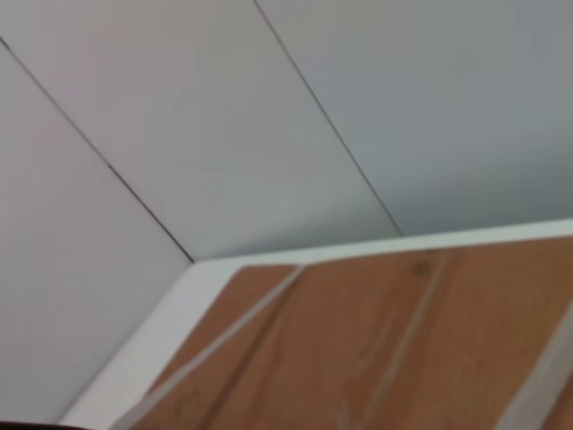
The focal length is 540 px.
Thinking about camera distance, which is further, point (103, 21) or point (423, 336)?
point (103, 21)

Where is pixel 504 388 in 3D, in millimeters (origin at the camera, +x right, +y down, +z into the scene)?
(88, 71, 227)

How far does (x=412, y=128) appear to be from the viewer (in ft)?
1.968

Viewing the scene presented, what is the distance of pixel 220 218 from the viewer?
927 millimetres

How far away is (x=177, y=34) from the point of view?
677 millimetres

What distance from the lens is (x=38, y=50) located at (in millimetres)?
836

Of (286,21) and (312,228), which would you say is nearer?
(286,21)

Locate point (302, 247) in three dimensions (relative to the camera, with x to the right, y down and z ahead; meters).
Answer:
(0.016, 0.050, 0.866)

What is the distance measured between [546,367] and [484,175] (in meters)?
0.397

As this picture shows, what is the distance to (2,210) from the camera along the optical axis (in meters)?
0.848

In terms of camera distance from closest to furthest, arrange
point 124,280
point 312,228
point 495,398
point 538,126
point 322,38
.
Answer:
point 495,398, point 538,126, point 322,38, point 312,228, point 124,280

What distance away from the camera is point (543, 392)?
0.214 m

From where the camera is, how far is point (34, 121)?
887 mm

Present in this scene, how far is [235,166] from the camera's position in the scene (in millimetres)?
808

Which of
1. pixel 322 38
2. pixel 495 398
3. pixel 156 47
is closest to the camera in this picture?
pixel 495 398

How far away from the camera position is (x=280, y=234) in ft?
2.866

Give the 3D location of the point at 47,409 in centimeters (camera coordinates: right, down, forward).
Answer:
(-39.0, 30.9, 87.2)

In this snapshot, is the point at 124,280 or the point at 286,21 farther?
the point at 124,280

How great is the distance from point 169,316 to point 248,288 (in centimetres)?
54.3

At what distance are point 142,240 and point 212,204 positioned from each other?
186mm

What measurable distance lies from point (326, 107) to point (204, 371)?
36.7 centimetres

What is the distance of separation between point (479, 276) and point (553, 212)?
336 mm

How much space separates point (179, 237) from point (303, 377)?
0.763m
